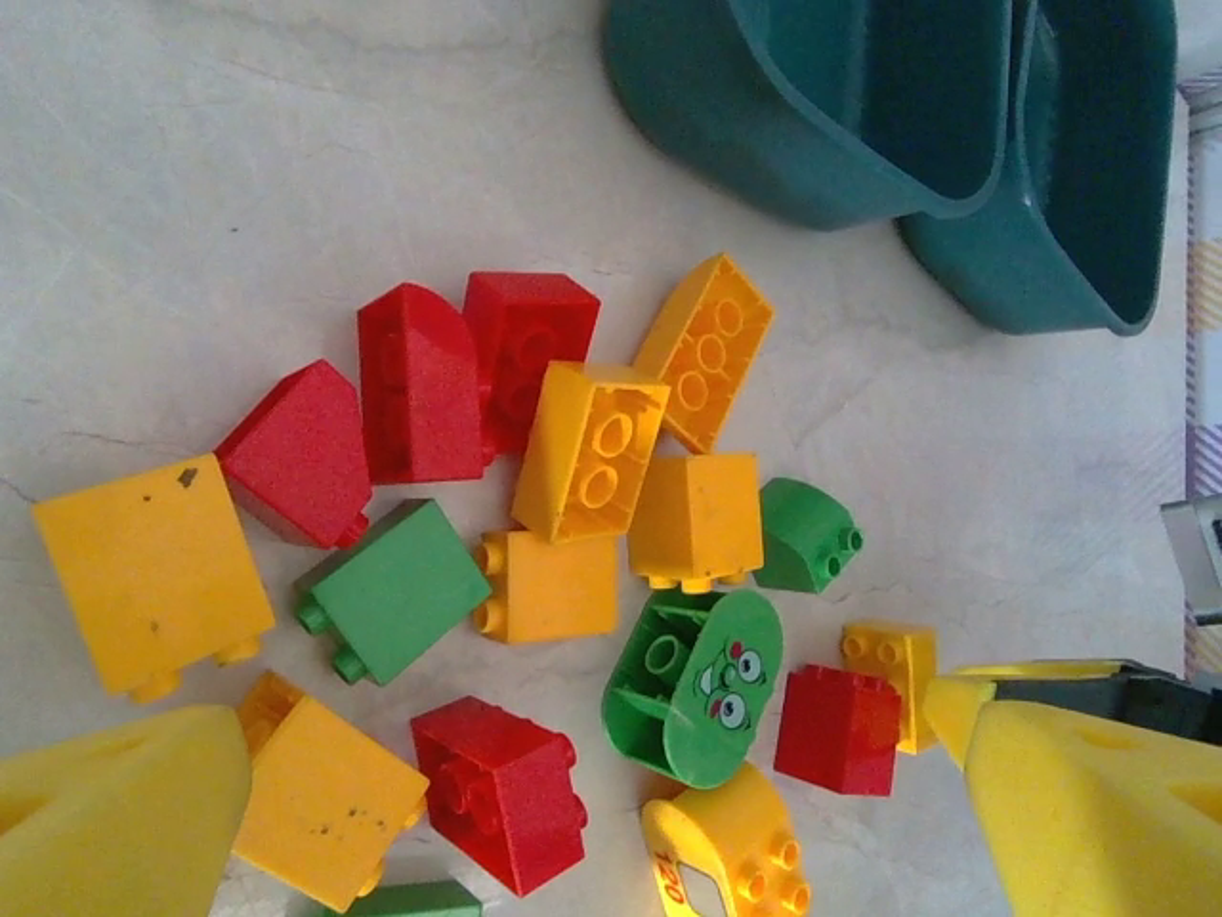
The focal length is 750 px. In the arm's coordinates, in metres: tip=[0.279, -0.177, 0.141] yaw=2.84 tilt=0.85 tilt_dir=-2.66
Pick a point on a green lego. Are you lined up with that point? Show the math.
Green lego: pixel (392, 593)
Spot straight below the gripper: (297, 643)
Gap right in the image ≈ 0.018 m
Gap up in the image ≈ 0.013 m
Image right, in the arm's axes = (cos(yaw), sin(yaw)) = (cos(2.84), sin(2.84)) = (-0.955, 0.297)
Image up, in the arm's axes = (-sin(yaw), cos(yaw)) = (-0.297, -0.955)
Move = gap right × image right + gap up × image up = 0.018 × (-0.955, 0.297) + 0.013 × (-0.297, -0.955) = (-0.021, -0.007) m
Target = tip + move = (0.279, -0.177) + (-0.021, -0.007) = (0.258, -0.184) m
Distance to move = √((-0.021)² + (-0.007)²) = 0.022 m
Lined up (within 0.02 m)? 0.022 ≥ 0.02, so no
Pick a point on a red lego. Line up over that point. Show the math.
Red lego: pixel (506, 807)
Spot straight below the gripper: (297, 643)
Gap right in the image ≈ 0.033 m
Gap up in the image ≈ -0.034 m
Image right, in the arm's axes = (cos(yaw), sin(yaw)) = (cos(2.84), sin(2.84)) = (-0.955, 0.297)
Image up, in the arm's axes = (-sin(yaw), cos(yaw)) = (-0.297, -0.955)
Move = gap right × image right + gap up × image up = 0.033 × (-0.955, 0.297) + (-0.034) × (-0.297, -0.955) = (-0.021, 0.042) m
Target = tip + move = (0.279, -0.177) + (-0.021, 0.042) = (0.258, -0.135) m
Distance to move = √((-0.021)² + 0.042²) = 0.047 m
Lined up to begin with (within 0.02 m)? 0.047 ≥ 0.02, so no
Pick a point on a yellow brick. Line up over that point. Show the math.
Yellow brick: pixel (149, 554)
Spot straight below the gripper: (297, 643)
Gap right in the image ≈ -0.037 m
Gap up in the image ≈ 0.023 m
Image right, in the arm's axes = (cos(yaw), sin(yaw)) = (cos(2.84), sin(2.84)) = (-0.955, 0.297)
Image up, in the arm's axes = (-sin(yaw), cos(yaw)) = (-0.297, -0.955)
Move = gap right × image right + gap up × image up = -0.037 × (-0.955, 0.297) + 0.023 × (-0.297, -0.955) = (0.029, -0.033) m
Target = tip + move = (0.279, -0.177) + (0.029, -0.033) = (0.308, -0.210) m
Distance to move = √(0.029² + (-0.033)²) = 0.044 m
Lined up to begin with (within 0.02 m)? 0.044 ≥ 0.02, so no
